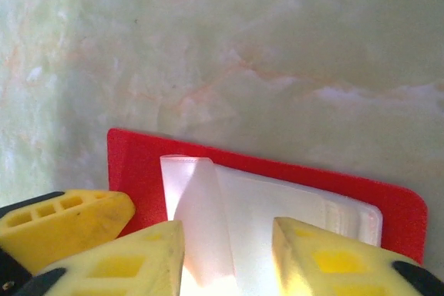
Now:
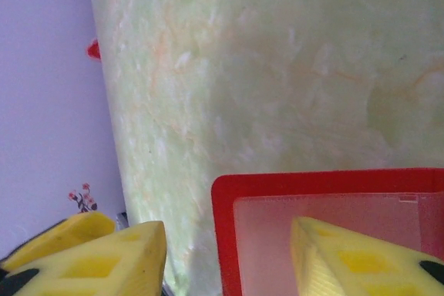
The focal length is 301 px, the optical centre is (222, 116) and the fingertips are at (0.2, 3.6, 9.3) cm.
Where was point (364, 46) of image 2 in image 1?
[155, 77]
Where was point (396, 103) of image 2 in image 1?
[171, 116]
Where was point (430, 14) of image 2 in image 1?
[185, 61]
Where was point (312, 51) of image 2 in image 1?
[128, 77]
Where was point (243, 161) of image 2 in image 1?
[81, 165]
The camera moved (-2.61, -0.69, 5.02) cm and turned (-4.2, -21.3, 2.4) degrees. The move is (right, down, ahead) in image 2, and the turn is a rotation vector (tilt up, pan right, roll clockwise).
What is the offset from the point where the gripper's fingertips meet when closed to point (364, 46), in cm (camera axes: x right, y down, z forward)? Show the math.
Match in image 1: (155, 77)
Lens distortion: small
With the camera's turn undone = (155, 77) rotated by (4.2, 21.3, -2.4) degrees = (266, 55)
Parallax in x = 266 - 364 = -98 px
Pixels from centre = 266 - 222 = 44 px
Depth = (focal length * move right - pixels from centre * move ahead) / parallax = (301 * (-2.61) - 44 * 5.02) / (-98) = (-785.61 - 220.88) / (-98) = -1006.49 / (-98) = 10.3 cm
Right of the camera = (x - centre x) * depth / focal length = (364 - 222) * 10.3 / 301 = 4.9 cm
Down from the camera = (y - centre y) * depth / focal length = (46 - 116) * 10.3 / 301 = -2.4 cm
Offset = (right, down, depth) - fingertips = (4.9, -2.4, 10.3) - (0.2, 3.6, 9.3) = (4.7, -6.0, 1.0) cm
If I closed now, would that point be between the fingertips? no
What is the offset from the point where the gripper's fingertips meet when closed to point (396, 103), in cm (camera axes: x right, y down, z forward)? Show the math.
Match in image 1: (171, 116)
Lens distortion: small
With the camera's turn undone = (171, 116) rotated by (4.2, 21.3, -2.4) degrees = (284, 93)
Parallax in x = 284 - 396 = -112 px
Pixels from centre = 284 - 222 = 62 px
Depth = (focal length * move right - pixels from centre * move ahead) / parallax = (301 * (-2.61) - 62 * 5.02) / (-112) = (-785.61 - 311.24) / (-112) = -1096.85 / (-112) = 9.8 cm
Right of the camera = (x - centre x) * depth / focal length = (396 - 222) * 9.8 / 301 = 5.7 cm
Down from the camera = (y - centre y) * depth / focal length = (103 - 116) * 9.8 / 301 = -0.4 cm
Offset = (right, down, depth) - fingertips = (5.7, -0.4, 9.8) - (0.2, 3.6, 9.3) = (5.5, -4.0, 0.5) cm
If I closed now, would that point be between the fingertips? no
